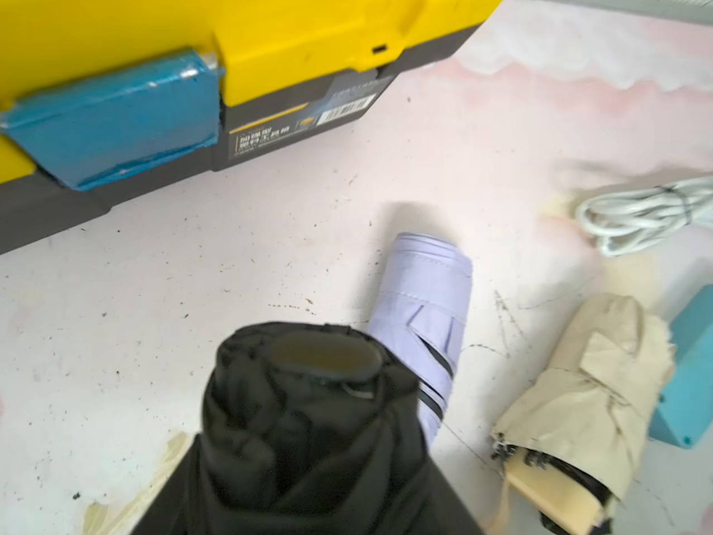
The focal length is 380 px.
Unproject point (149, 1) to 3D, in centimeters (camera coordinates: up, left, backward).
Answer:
(6.9, 5.7, -9.3)

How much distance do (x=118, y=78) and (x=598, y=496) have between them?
331 millimetres

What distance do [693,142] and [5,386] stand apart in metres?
0.63

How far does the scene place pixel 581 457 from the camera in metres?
0.27

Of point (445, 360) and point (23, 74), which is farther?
point (445, 360)

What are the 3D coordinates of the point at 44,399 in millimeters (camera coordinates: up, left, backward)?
(-75, 191, -211)

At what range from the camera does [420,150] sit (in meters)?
0.32

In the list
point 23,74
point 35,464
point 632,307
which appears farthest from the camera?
point 632,307

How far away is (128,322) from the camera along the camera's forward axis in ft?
0.76

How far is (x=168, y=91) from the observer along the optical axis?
4.41 inches

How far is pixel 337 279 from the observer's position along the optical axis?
0.934 ft

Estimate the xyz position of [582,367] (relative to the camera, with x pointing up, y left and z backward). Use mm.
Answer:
(-64, -154, -292)

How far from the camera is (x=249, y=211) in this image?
0.872 ft

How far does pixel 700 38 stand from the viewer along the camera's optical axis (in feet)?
1.52

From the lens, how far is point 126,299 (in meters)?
0.23

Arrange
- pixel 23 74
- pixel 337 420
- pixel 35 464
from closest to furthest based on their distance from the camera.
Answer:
1. pixel 337 420
2. pixel 23 74
3. pixel 35 464

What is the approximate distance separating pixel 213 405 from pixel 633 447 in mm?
309

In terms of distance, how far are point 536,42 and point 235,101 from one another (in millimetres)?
357

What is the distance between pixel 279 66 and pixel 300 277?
0.16m

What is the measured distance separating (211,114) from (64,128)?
5.1cm

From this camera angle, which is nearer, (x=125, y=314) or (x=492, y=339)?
(x=125, y=314)

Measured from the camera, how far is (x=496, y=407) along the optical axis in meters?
0.32
